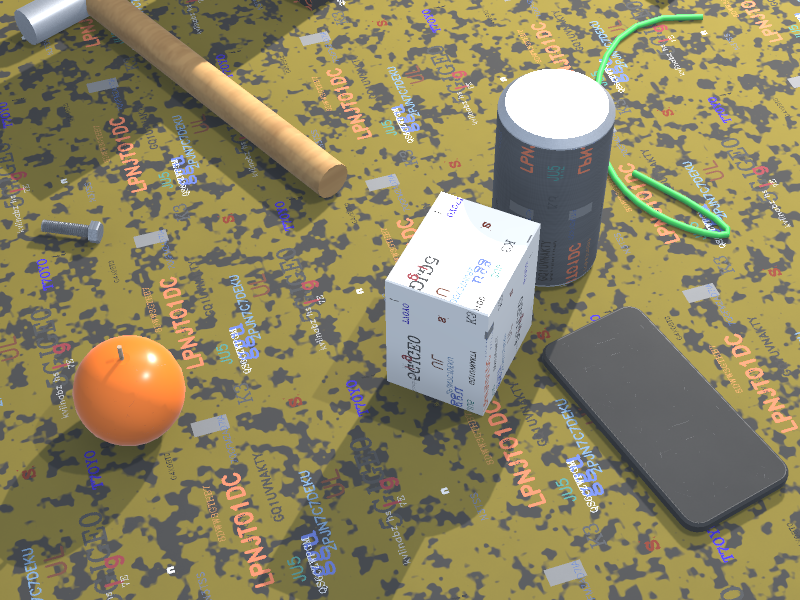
Operator: How far does the can at x=555, y=165 lie from the point of view of this shot? Reply in plain English.
Robot: It's roughly 0.841 metres from the lens.
Operator: Need the farther of pixel x=134, y=60 and the phone at x=665, y=418 from the camera. Reply in plain English.
Robot: Pixel x=134, y=60 is further.
Operator: What is the direct line distance between the bolt at x=75, y=229 and the box at x=460, y=302? Reply in plain English.
Robot: Roughly 0.278 metres.
Operator: Length of the straight line joining the phone at x=665, y=418 and the can at x=555, y=165? Reply in plain English.
Robot: Straight line: 0.153 metres.
Operator: If I'm looking through this camera, how far away is the bolt at x=75, y=229? Reply in plain English.
Robot: The bolt at x=75, y=229 sits about 0.944 metres away.
Operator: What is the direct line distance between pixel x=721, y=475 and pixel x=114, y=20? Reply in plain English.
Robot: 0.527 metres or so.
Operator: What distance is there between pixel x=134, y=60 and pixel x=562, y=483? Reply in plain English.
Robot: 0.447 metres
